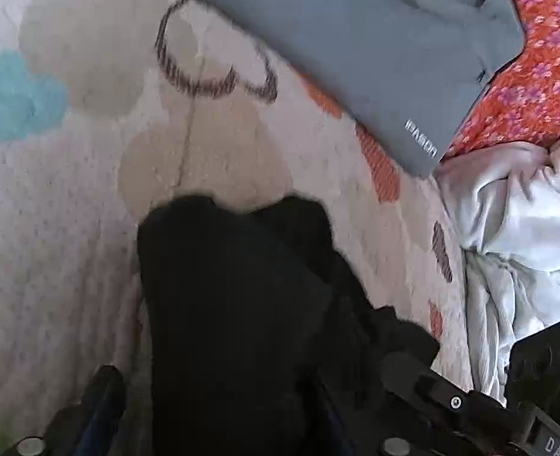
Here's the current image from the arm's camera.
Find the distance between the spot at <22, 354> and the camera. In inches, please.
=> 3.5 inches
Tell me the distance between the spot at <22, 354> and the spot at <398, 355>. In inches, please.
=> 5.9 inches
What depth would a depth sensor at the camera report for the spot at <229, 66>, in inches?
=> 9.2 inches
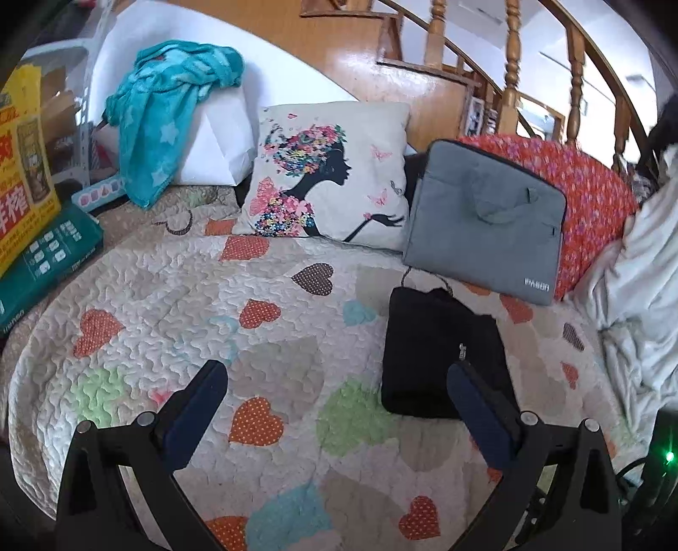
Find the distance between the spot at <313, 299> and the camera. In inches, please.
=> 16.0 inches
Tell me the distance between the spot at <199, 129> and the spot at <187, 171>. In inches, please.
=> 4.5 inches
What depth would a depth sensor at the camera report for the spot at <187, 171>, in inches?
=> 21.2 inches
